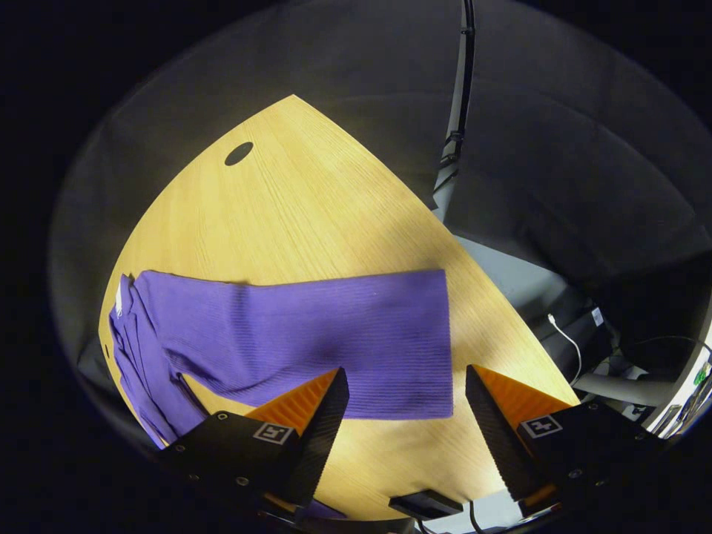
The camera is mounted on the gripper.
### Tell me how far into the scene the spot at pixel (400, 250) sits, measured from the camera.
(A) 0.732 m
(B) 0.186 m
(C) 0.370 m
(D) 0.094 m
B

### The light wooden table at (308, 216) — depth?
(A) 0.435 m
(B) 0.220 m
B

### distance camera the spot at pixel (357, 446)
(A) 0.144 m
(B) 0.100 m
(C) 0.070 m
A

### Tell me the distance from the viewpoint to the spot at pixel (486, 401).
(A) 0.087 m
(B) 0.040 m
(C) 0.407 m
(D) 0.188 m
A

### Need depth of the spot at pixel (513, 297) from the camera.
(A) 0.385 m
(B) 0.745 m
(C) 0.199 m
B

